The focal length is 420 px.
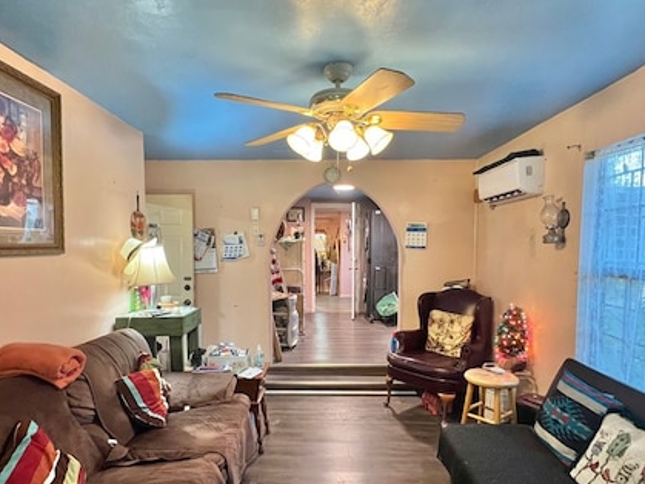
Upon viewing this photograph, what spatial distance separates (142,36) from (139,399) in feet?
6.19

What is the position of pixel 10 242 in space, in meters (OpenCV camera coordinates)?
(-1.52, 0.01, 1.98)

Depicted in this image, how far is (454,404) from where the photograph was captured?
377cm

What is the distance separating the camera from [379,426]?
3418mm

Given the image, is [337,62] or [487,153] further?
[487,153]

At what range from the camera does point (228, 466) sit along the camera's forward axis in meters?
2.04

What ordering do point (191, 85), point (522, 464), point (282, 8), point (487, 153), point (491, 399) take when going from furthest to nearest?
point (487, 153) > point (491, 399) > point (191, 85) > point (522, 464) > point (282, 8)

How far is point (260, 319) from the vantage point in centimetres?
466

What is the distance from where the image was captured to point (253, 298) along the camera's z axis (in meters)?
4.66

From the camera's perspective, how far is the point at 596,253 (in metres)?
2.65

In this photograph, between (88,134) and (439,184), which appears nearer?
(88,134)

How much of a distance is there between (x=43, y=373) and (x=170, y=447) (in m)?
0.71

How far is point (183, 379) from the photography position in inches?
111

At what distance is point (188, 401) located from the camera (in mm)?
2675

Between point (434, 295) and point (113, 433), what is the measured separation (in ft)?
10.7

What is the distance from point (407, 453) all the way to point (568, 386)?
3.99 ft

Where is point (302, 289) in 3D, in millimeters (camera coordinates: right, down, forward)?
(-362, 855, 7300)

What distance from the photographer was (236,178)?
15.4ft

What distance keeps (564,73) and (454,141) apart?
5.13 ft

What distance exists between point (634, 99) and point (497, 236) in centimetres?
196

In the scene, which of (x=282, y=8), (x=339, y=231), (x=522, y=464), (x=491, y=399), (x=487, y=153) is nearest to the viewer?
(x=282, y=8)

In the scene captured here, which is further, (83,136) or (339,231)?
(339,231)

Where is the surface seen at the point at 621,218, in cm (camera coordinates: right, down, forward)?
(171, -13, 244)
